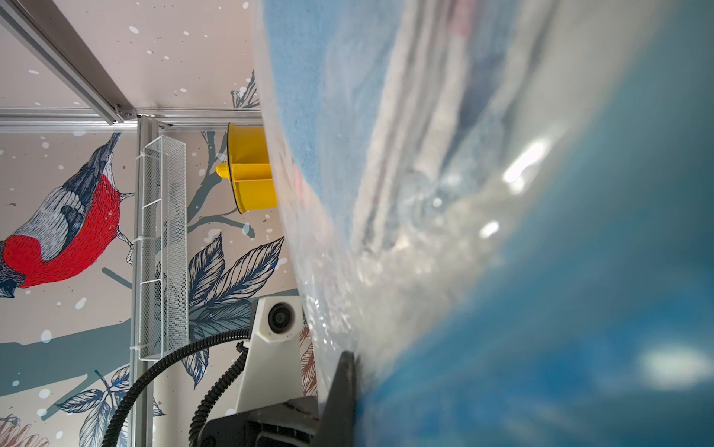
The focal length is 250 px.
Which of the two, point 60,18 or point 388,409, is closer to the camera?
point 388,409

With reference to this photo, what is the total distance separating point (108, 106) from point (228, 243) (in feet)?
1.297

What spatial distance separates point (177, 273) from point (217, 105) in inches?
16.61

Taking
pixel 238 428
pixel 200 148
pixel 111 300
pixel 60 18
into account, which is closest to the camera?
pixel 238 428

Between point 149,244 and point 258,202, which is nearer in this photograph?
point 258,202

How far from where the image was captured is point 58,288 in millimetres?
556

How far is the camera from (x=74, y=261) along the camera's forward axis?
57.3 centimetres

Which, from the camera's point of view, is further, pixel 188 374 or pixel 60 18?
pixel 188 374

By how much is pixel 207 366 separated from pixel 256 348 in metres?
0.540

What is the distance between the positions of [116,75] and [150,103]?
0.091m

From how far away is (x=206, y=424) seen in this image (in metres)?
0.149

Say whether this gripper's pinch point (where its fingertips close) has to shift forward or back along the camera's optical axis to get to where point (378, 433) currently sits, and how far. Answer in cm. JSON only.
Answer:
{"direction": "back", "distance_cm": 3.5}

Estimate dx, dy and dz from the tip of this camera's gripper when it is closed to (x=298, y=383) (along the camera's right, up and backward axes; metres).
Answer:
(-0.045, -0.067, -0.100)

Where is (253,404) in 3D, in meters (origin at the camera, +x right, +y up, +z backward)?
(-0.071, -0.120, -0.175)

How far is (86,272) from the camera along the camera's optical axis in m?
0.574

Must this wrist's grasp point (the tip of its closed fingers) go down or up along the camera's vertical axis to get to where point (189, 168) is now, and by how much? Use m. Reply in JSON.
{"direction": "up", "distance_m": 0.182}

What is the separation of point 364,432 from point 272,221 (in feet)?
2.239

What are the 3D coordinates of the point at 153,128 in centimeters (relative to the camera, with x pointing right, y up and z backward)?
(-50.7, 21.7, -63.0)

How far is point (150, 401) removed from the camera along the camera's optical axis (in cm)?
52.4

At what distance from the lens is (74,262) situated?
57.3 cm

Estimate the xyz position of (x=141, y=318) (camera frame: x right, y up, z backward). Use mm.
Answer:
(-451, -192, -528)

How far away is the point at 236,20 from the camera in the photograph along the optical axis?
483 millimetres

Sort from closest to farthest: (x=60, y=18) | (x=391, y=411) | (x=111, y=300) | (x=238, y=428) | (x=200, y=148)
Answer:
(x=391, y=411) < (x=238, y=428) < (x=60, y=18) < (x=111, y=300) < (x=200, y=148)

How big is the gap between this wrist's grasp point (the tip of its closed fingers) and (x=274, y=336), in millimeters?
123

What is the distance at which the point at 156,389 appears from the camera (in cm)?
55.4

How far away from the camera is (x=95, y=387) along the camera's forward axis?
53.6 centimetres

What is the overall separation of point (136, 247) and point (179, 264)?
0.090 metres
